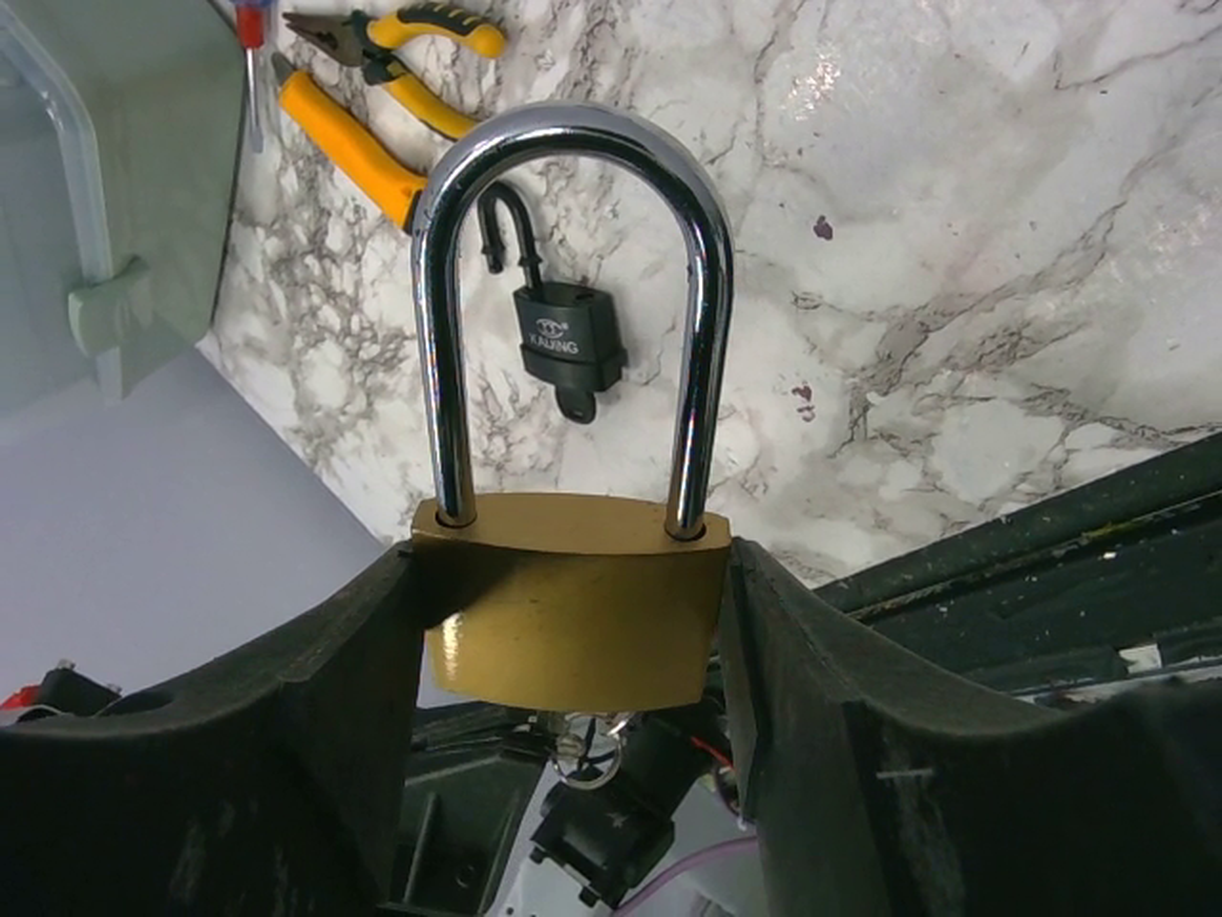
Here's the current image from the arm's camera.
2 centimeters wide hole, the brass padlock @ (579, 600) pass or not
(yes/no)
Answer: no
Which one is closer up, the brass padlock @ (579, 600) or the small black padlock @ (575, 352)? Reply in plain English.
Answer: Of the small black padlock @ (575, 352) and the brass padlock @ (579, 600), the one nearer the lens is the brass padlock.
What's the camera depth reading for the silver shackle @ (548, 128)? Reply in plain English.
Answer: The image puts the silver shackle @ (548, 128) at a depth of 9.2 centimeters.
